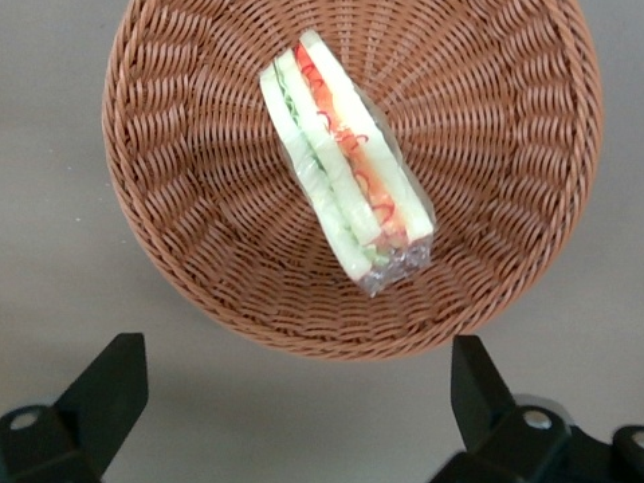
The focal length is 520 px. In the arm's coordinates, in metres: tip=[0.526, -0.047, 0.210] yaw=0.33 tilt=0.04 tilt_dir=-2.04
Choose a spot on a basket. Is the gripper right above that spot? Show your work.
Basket: at (443, 8)
Going straight down, the gripper lands at: (331, 192)
Gap right in the image ≈ 0.073 m
Gap up in the image ≈ 0.122 m
Image right, in the arm's axes = (cos(yaw), sin(yaw)) = (cos(0.33), sin(0.33)) = (0.946, 0.324)
Image up, in the arm's axes = (-sin(yaw), cos(yaw)) = (-0.324, 0.946)
Move = gap right * image right + gap up * image up = 0.073 * (0.946, 0.324) + 0.122 * (-0.324, 0.946) = (0.030, 0.139) m
Target = tip + move = (0.526, -0.047) + (0.030, 0.139) = (0.556, 0.092) m
Distance to move = sqrt(0.030^2 + 0.139^2) = 0.142 m
Lined up (within 0.02 m)? 0.142 >= 0.02, so no
